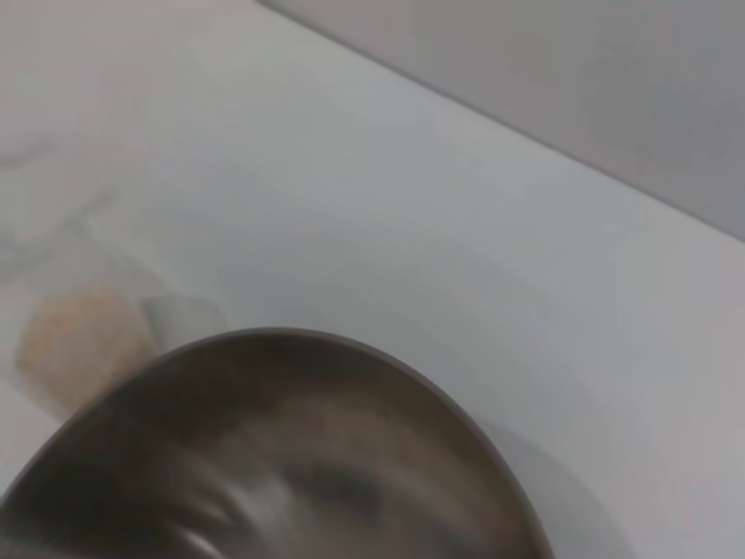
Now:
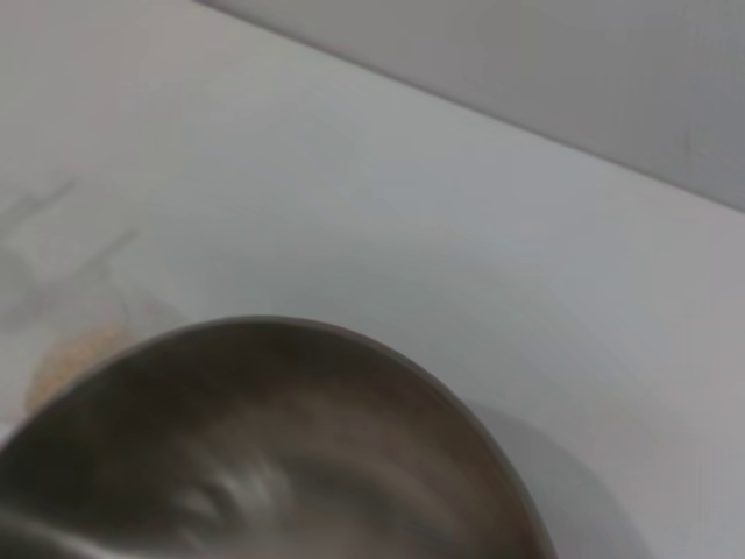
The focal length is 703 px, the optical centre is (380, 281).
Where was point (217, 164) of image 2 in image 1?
[198, 132]
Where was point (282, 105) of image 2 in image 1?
[263, 78]
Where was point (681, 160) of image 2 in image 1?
[632, 158]
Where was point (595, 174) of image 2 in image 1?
[554, 165]
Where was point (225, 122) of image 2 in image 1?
[207, 91]
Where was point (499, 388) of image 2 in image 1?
[456, 358]
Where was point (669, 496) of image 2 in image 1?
[599, 459]
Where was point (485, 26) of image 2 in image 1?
[463, 19]
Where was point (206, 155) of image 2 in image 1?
[188, 122]
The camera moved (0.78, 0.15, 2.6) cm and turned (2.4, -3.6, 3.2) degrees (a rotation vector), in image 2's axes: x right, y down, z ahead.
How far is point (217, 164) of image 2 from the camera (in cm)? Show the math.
Same point in image 1: (198, 132)
Lens distortion: small
Without the rotation = (198, 132) rotated by (-2.4, 3.6, -3.2) degrees = (239, 173)
Shift in x = 239 − 217 = 22 px
Pixels from centre = 239 − 380 = -141 px
Depth = (focal length × move right − pixels from centre × move ahead) ÷ shift = (703 × 0.78 − (-141) × 2.6) ÷ 22 = (548.34 − (-366.6)) ÷ 22 = 914.94 ÷ 22 = 41.6 cm
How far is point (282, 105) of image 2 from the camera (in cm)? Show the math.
Same point in image 1: (263, 78)
Lens distortion: small
Without the rotation = (263, 78) rotated by (-2.4, 3.6, -3.2) degrees = (299, 117)
Shift in x = 299 − 282 = 17 px
Pixels from centre = 299 − 380 = -81 px
Depth = (focal length × move right − pixels from centre × move ahead) ÷ shift = (703 × 0.78 − (-81) × 2.6) ÷ 17 = (548.34 − (-210.6)) ÷ 17 = 758.94 ÷ 17 = 44.6 cm
